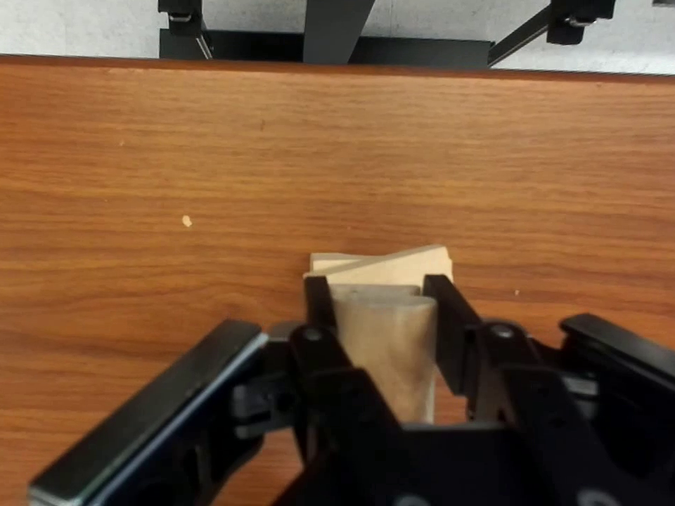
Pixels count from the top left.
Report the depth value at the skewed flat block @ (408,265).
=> About 22.1 cm
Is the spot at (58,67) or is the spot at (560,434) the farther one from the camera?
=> The spot at (58,67)
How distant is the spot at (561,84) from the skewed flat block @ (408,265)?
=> About 12.8 cm
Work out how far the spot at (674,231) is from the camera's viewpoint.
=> About 28.5 cm
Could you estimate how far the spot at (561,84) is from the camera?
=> About 26.6 cm
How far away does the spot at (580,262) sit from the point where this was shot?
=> About 28.2 cm
